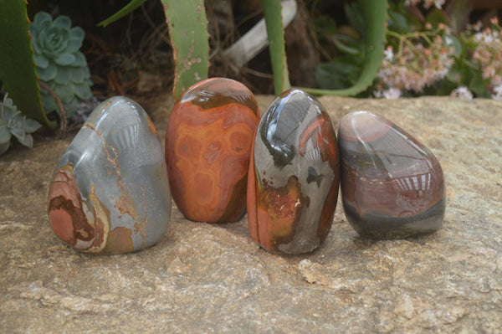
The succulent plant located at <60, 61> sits 83.8 centimetres from the camera.
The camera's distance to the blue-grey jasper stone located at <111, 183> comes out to 59.7 centimetres.
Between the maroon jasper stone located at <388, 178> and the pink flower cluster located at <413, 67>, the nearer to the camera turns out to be the maroon jasper stone.
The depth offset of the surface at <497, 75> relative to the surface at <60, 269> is 37.1 centimetres.
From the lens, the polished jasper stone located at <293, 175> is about 58.7 centimetres away.
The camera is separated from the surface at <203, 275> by 58.5 centimetres.
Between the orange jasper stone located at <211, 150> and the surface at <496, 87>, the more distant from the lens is the surface at <496, 87>.
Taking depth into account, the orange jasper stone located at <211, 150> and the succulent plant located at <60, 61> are 27.1 centimetres apart.
